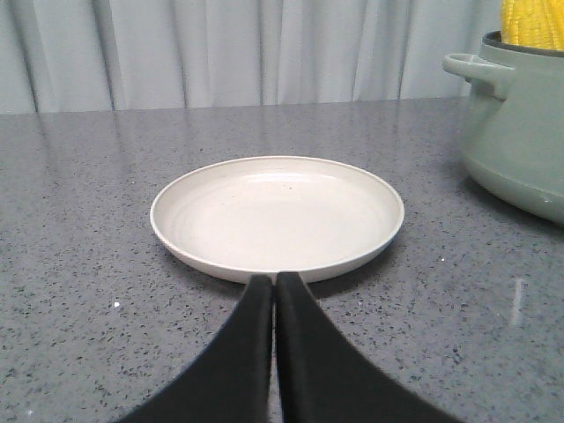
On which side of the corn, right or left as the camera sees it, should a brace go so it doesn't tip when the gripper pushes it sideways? Right.
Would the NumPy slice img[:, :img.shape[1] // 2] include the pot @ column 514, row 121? No.
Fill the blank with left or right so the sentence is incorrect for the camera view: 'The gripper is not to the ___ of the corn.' Left.
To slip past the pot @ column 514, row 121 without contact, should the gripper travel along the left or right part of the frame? Left.
